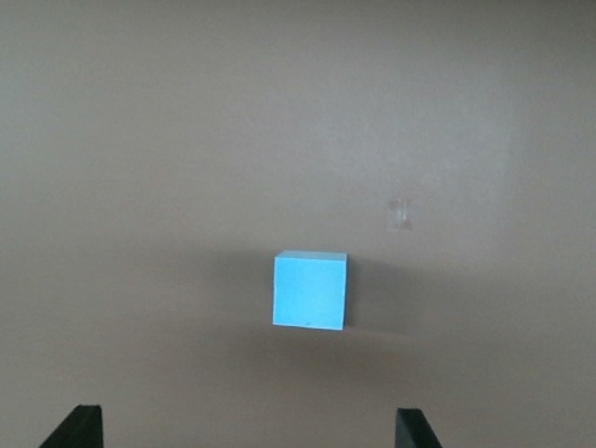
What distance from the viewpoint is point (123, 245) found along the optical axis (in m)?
0.509

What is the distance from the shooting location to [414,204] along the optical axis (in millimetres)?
481

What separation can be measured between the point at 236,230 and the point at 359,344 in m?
0.167

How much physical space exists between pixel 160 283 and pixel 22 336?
6.79 inches

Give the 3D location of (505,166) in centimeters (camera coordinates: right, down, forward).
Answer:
(19.2, -5.3, 46.6)

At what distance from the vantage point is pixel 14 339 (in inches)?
20.86

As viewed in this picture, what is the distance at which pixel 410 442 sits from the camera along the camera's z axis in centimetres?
13.0

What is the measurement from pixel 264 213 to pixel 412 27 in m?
0.223

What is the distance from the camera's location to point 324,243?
49.1cm

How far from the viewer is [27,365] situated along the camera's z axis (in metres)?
0.530

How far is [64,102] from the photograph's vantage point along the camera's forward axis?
504 mm

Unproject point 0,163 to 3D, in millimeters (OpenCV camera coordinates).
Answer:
(-317, -64, 517)

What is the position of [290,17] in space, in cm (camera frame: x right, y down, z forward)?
(-0.7, -19.7, 47.5)

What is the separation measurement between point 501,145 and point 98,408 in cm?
42.1

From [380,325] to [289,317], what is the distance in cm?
9.7

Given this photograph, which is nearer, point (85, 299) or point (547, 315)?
point (547, 315)

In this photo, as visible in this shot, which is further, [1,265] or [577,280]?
[1,265]

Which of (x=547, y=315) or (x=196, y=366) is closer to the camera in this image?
(x=547, y=315)

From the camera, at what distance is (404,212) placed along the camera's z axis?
0.482 m

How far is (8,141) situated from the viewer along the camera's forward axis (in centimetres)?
51.4

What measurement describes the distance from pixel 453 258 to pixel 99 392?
0.393m
